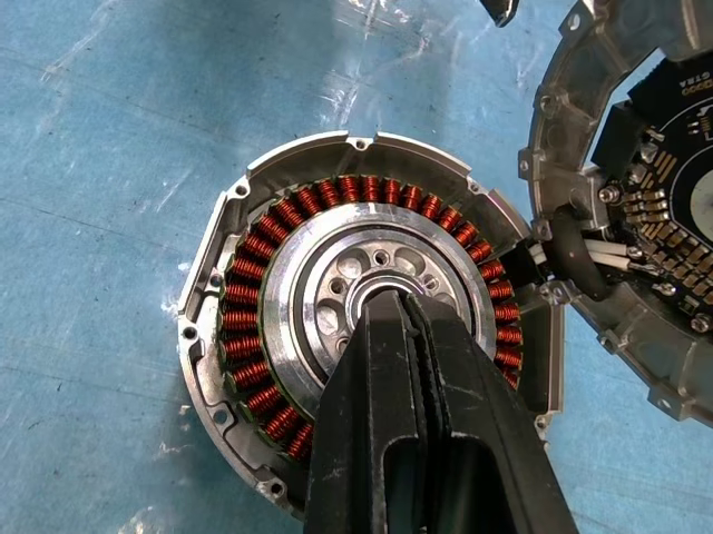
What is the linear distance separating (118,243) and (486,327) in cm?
9.7

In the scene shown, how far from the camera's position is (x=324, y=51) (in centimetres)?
16.2

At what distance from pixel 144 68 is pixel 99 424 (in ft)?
0.347

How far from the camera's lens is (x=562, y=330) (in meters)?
0.109

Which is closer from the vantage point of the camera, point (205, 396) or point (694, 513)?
point (205, 396)

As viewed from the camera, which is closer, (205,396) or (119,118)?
(205,396)

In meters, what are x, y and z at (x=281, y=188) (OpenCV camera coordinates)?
(-0.017, -0.020, 0.110)

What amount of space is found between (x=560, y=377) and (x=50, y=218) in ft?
0.440

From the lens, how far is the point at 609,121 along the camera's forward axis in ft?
0.298

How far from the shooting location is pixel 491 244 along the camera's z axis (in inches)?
4.78

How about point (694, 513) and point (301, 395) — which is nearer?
point (301, 395)

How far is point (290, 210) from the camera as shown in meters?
0.106

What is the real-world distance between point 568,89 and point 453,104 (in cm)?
8.6

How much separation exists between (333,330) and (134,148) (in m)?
0.081

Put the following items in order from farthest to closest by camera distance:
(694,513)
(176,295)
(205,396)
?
(694,513) → (176,295) → (205,396)

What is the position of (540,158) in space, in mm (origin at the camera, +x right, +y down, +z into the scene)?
(46, -27, 106)

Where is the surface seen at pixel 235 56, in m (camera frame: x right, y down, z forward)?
(-0.039, -0.073, 0.149)

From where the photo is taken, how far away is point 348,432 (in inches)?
2.39

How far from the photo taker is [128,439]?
3.96 inches

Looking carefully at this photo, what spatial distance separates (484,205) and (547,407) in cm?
5.3

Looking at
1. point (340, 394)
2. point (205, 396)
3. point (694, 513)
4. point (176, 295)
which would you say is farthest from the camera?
point (694, 513)

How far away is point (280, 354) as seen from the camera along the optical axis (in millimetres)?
94

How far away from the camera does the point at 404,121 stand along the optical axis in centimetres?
16.2
